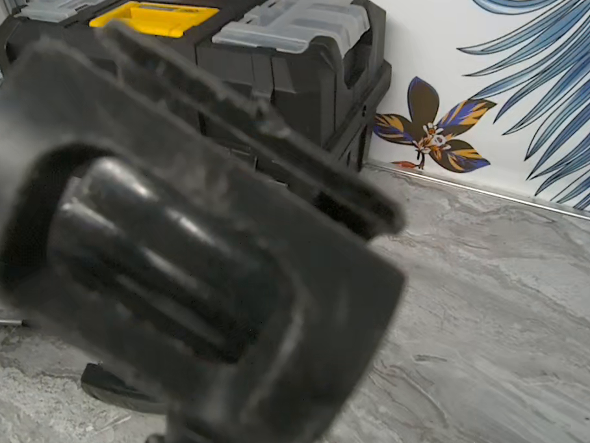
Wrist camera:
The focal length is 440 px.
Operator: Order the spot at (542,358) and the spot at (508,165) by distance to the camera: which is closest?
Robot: The spot at (542,358).
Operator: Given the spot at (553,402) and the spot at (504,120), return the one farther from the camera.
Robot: The spot at (504,120).
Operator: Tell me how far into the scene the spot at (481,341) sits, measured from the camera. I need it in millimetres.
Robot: 374 millimeters.
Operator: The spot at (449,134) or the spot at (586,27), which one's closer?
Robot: The spot at (586,27).
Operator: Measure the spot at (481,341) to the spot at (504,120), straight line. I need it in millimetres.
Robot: 227 millimeters.
